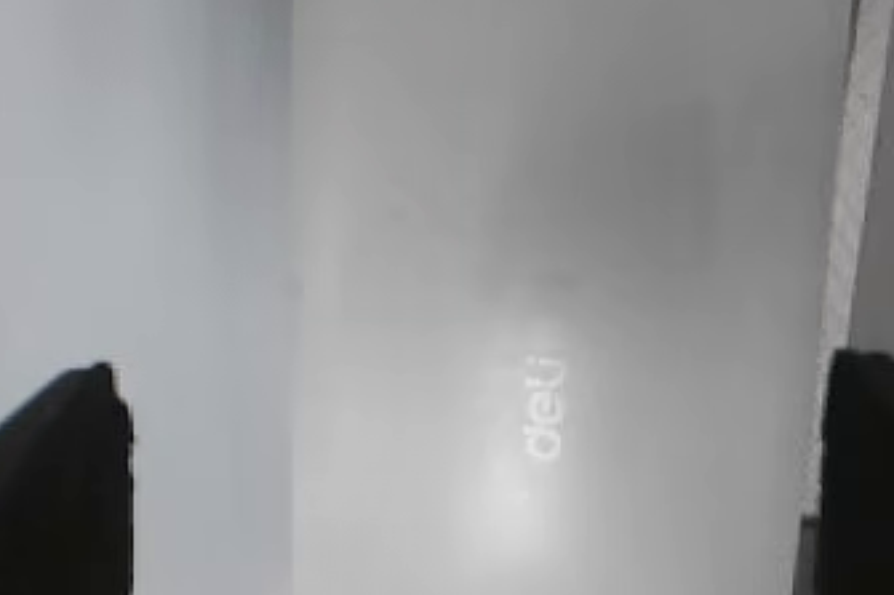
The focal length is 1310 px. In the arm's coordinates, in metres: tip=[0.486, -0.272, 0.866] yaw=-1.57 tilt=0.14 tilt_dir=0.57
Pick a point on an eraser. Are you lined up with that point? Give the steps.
Eraser: at (553, 249)
Where the gripper would land: (483, 308)
Gap right in the picture ≈ 0.008 m
Gap up in the picture ≈ 0.008 m
Picture right, in the arm's axes = (cos(yaw), sin(yaw)) = (cos(-1.57), sin(-1.57)) = (0.001, -1.000)
Picture up, in the arm's axes = (-sin(yaw), cos(yaw)) = (1.000, 0.001)
Move = gap right · picture right + gap up · picture up = 0.008 · (0.001, -1.000) + 0.008 · (1.000, 0.001) = (0.008, -0.008) m
Goal = tip + move = (0.486, -0.272) + (0.008, -0.008) = (0.494, -0.280) m
Length of the move = √(0.008² + (-0.008)²) = 0.011 m
Lined up (within 0.02 m)? 0.011 < 0.02, so yes
